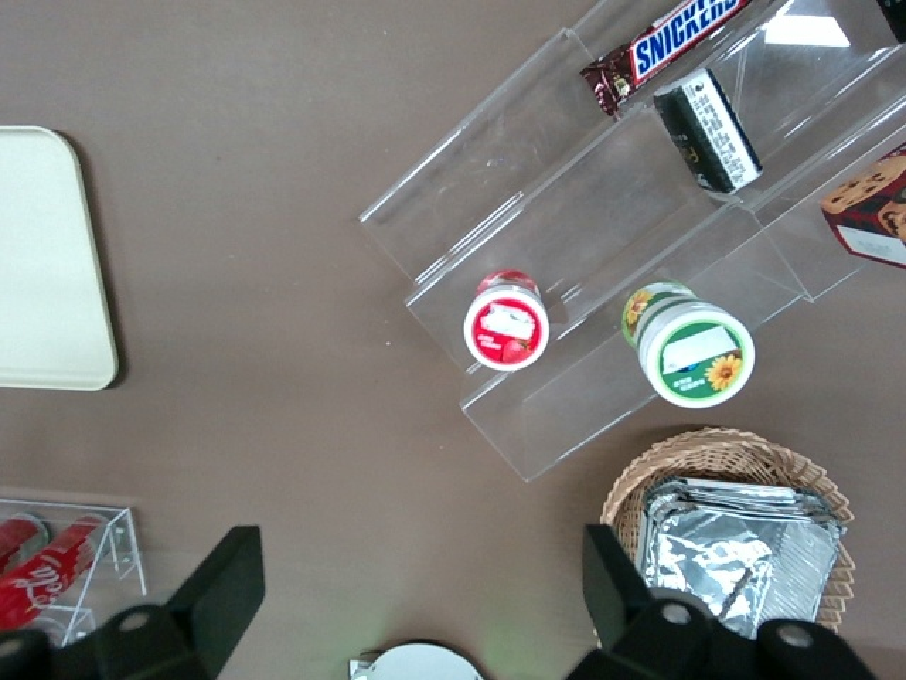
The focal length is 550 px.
(1) Between the claim that the red lid is further left than the green gum and the claim that the green gum is further left than the red lid, which is mistaken, the first claim or the second claim?
Solution: the second claim
(2) To get the red lid sliding away from the green gum, which side of it do I hit, right or left, camera view?
Solution: right
